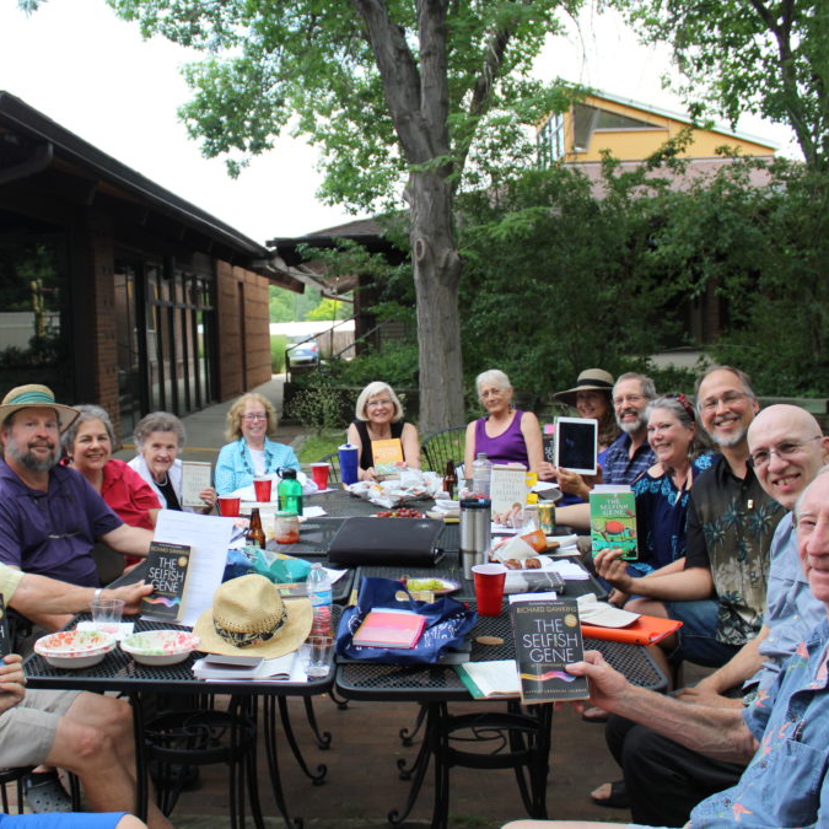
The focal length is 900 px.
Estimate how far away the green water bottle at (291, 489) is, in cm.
381.4
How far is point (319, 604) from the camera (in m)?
2.511
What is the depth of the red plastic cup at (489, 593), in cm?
263.3
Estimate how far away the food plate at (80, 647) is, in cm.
237.9
